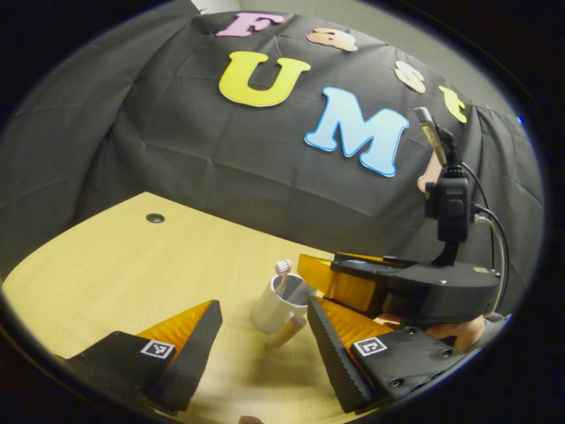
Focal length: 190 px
**Given the surface at [222, 353] and the surface at [308, 135], return the one closer to the camera.**
the surface at [222, 353]

**How far is it from the surface at [348, 210] over to the surface at [308, 135] in centimeters?**
35.4 cm

**Let me know the depth of the surface at [354, 198]. Answer in centimeters.**
70.3 cm

